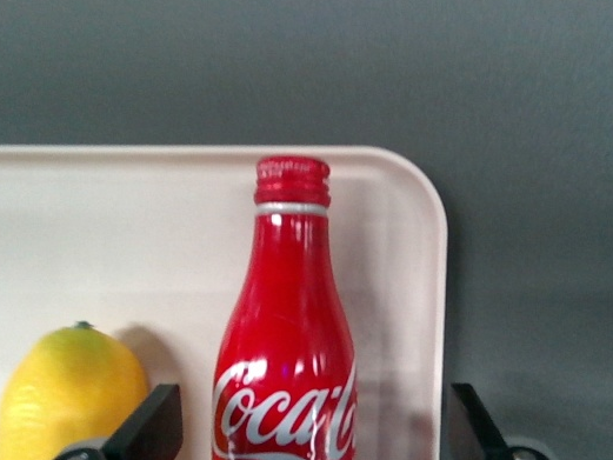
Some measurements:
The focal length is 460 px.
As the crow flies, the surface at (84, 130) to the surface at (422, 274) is 17.4 cm.
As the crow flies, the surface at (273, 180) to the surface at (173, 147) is 7.4 cm.
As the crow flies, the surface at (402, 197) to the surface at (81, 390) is 14.4 cm.
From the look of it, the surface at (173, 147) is 20.8 cm from the camera.
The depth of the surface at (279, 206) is 15.5 cm.
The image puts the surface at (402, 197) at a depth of 19.6 cm.
